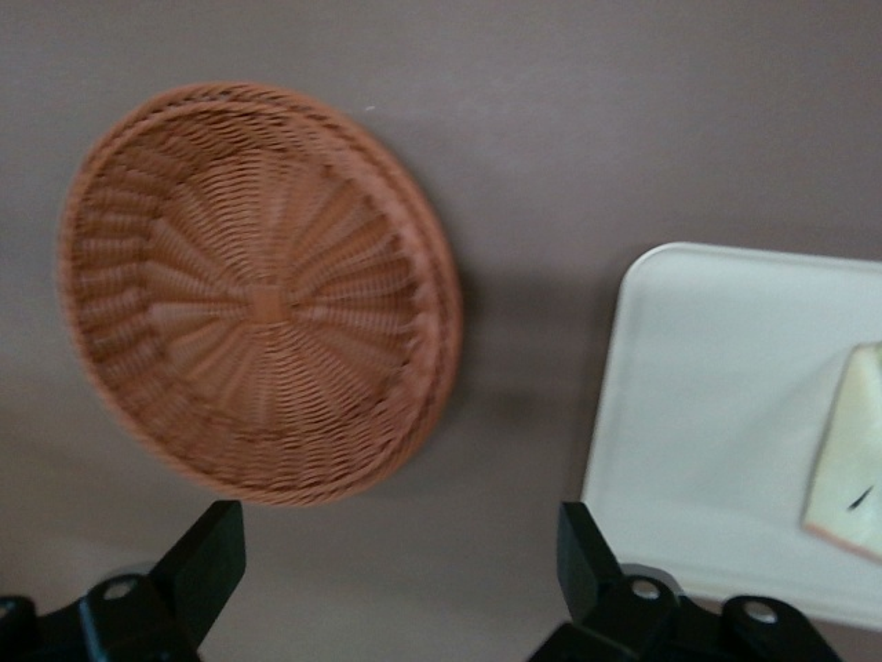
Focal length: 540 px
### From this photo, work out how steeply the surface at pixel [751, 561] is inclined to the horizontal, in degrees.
Roughly 0 deg

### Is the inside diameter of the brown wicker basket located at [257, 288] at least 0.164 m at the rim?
Yes

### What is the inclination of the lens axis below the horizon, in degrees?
Roughly 72 deg

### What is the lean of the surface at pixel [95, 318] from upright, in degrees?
Roughly 31 deg

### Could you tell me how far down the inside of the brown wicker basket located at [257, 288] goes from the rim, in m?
Roughly 0.047 m

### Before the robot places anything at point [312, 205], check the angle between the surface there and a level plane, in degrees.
Roughly 1 deg

